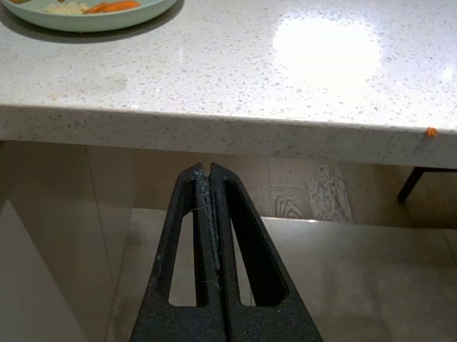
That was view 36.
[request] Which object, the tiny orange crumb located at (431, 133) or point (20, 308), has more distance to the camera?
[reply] Point (20, 308).
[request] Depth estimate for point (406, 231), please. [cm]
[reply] 141.6 cm.
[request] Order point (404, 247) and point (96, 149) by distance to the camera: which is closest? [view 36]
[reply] Point (96, 149).
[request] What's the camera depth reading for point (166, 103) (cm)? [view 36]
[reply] 32.6 cm.
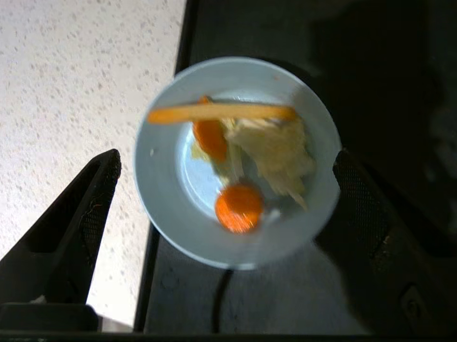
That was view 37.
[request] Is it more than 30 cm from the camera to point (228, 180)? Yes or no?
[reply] No.
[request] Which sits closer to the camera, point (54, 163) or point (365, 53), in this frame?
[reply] Point (365, 53).
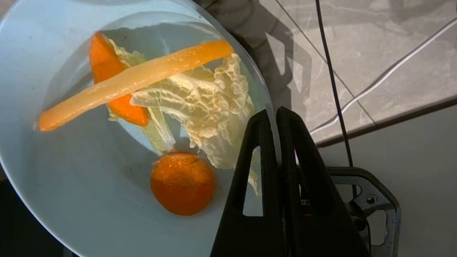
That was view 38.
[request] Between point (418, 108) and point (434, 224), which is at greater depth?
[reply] Point (418, 108).
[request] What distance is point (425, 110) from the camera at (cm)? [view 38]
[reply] 76.1 cm.
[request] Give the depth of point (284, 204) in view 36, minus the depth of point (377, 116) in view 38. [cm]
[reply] 63.9 cm.
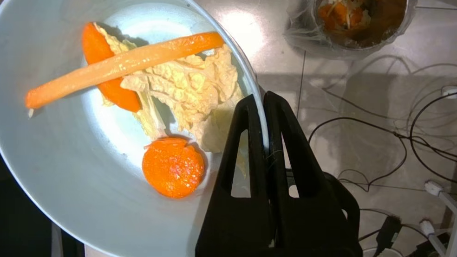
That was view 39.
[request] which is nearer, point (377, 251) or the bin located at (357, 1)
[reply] The bin located at (357, 1).
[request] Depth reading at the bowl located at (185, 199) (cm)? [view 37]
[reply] 22.2 cm.
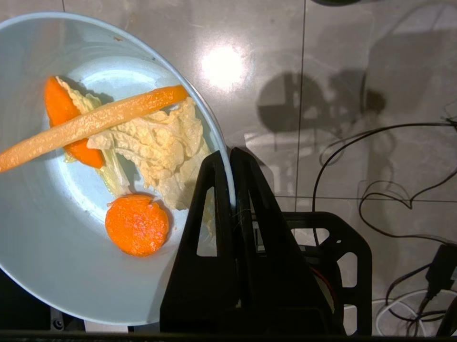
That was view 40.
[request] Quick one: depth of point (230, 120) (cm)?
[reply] 80.6 cm.
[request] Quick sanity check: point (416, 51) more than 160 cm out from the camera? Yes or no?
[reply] No.
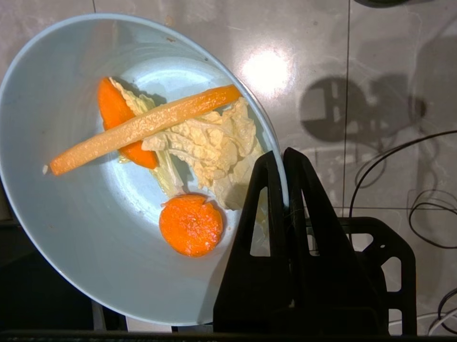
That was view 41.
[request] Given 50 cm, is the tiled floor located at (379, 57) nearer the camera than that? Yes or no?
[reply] No.
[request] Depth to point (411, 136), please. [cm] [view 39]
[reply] 98.9 cm.
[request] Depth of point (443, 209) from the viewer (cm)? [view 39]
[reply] 105.4 cm.
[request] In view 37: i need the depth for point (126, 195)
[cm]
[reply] 23.6 cm.
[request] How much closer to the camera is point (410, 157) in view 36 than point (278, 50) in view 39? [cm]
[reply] 61.9 cm.
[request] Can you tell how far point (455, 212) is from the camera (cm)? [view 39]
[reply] 89.2 cm.
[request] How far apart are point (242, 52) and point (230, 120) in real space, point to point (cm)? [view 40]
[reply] 17.2 cm.
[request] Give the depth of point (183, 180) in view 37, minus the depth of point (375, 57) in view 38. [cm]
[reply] -43.8 cm.
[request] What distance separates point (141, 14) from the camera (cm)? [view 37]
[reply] 22.1 cm.
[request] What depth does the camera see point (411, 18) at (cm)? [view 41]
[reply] 61.8 cm.
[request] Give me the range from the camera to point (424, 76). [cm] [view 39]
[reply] 92.4 cm.
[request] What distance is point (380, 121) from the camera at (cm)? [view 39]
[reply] 99.0 cm.
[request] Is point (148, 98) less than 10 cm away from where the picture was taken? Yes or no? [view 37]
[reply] No.
